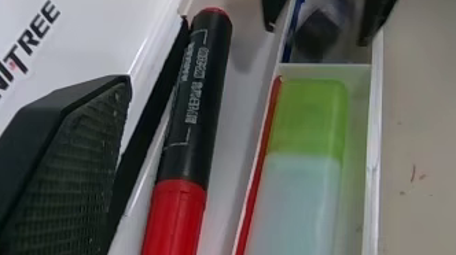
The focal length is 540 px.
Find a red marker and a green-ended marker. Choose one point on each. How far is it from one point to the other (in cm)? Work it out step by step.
Red marker: pixel (186, 148), depth ≈ 17.4 cm
Green-ended marker: pixel (300, 210), depth ≈ 16.9 cm
Offset in the image plane ≈ 4.1 cm
Depth offset = 17.4 - 16.9 = 0.5 cm
Distance = √(offset in the image plane² + depth offset²) = √(4.1² + 0.5²) = 4.1 cm
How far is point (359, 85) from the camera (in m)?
0.196
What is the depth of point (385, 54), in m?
0.218
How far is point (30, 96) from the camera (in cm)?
17.0
